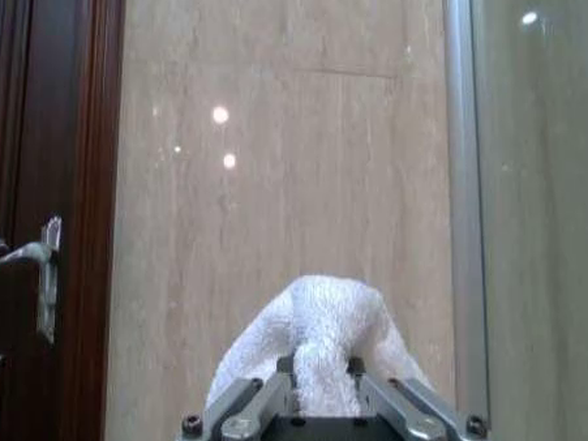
Operator: between the spot at (x=68, y=3) and the spot at (x=175, y=294) which is further from camera
Robot: The spot at (x=68, y=3).
Operator: The spot at (x=570, y=115) or the spot at (x=107, y=324), which one's closer?
Robot: The spot at (x=107, y=324).
Operator: So how far away from us is the spot at (x=494, y=247) in this picture? Use millimeters.
Robot: 607 millimeters.
Operator: Distance between the spot at (x=570, y=115) and the spot at (x=107, y=324) please
Use millimeters.
Robot: 743 millimeters.
Operator: What depth would a depth sensor at the camera report for the spot at (x=52, y=303)? Use millimeters.
Robot: 649 millimeters.
Operator: Estimate the camera's range to the spot at (x=164, y=258). Use millimeters.
Robot: 595 millimeters.
